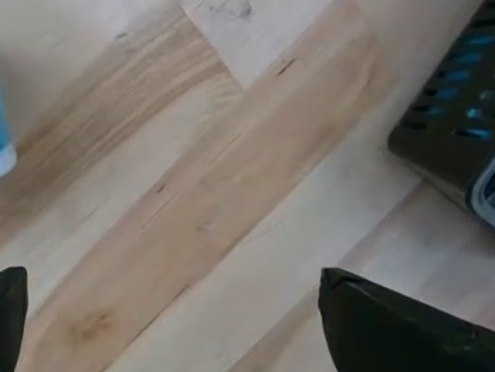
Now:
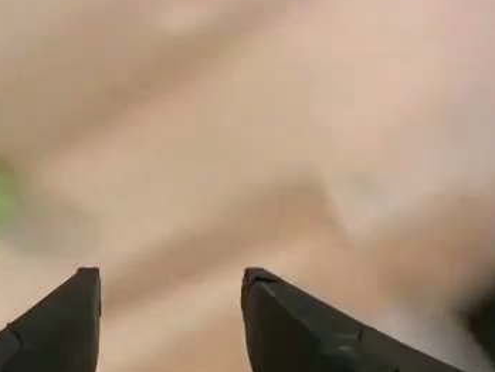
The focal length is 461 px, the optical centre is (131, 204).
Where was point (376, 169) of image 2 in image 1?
out of view
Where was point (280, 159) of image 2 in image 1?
[134, 1]
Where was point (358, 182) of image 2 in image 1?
[233, 14]
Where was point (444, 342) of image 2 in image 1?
[390, 196]
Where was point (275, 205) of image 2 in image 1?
[148, 62]
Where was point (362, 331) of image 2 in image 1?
on the gripper
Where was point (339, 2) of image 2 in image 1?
out of view
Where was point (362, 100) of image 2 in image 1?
out of view
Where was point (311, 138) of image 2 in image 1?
out of view
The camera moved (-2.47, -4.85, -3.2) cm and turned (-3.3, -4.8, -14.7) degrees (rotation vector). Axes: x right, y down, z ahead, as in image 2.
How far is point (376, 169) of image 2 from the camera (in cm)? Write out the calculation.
In image 1: out of view, so can't triangulate
Depth by eye ≈ 16.9 cm
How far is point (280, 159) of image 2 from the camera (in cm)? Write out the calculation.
In image 1: (134, 1)
Lens distortion: small
Without the rotation = (134, 1) rotated by (3.3, 4.8, 14.7) degrees = (230, -20)
Parallax in y = -20 − 159 = -179 px
Pixels from centre = -20 − 204 = -224 px
Depth = (focal length × move down − pixels from centre × move ahead) ÷ parallax = (461 × (-4.85) − (-224) × (-3.2)) ÷ (-179) = (-2235.85 − 716.8) ÷ (-179) = -2952.65 ÷ (-179) = 16.5 cm
